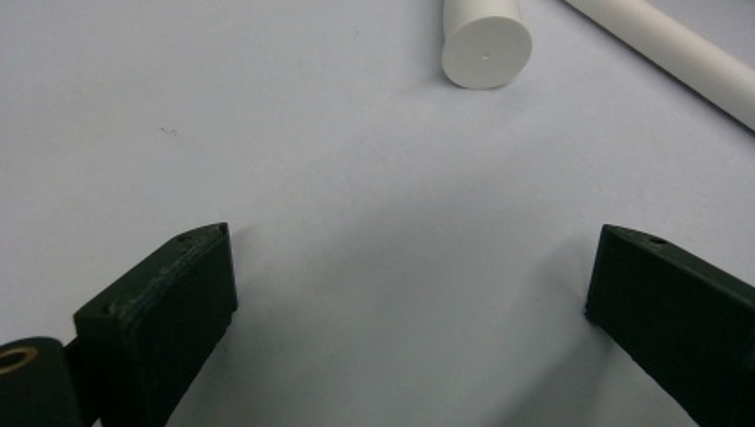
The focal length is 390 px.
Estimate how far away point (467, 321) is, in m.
0.095
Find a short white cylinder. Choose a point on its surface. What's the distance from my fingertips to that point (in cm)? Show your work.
Where the fingertips would meet: at (412, 235), depth ≈ 11.2 cm
Short white cylinder: at (485, 45), depth ≈ 11.4 cm
Forward = object depth - fingertip depth = 11.4 - 11.2 = 0.2 cm
Right of the fingertips ≈ 2.2 cm
Down from the fingertips ≈ -5.7 cm
Straight-line distance = √(forward² + right² + down²) = √(0.2² + 2.2² + (-5.7)²) = 6.1 cm
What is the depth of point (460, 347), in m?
0.092
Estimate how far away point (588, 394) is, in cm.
8.7
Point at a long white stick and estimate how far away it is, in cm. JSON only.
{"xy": [675, 54], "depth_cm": 12.4}
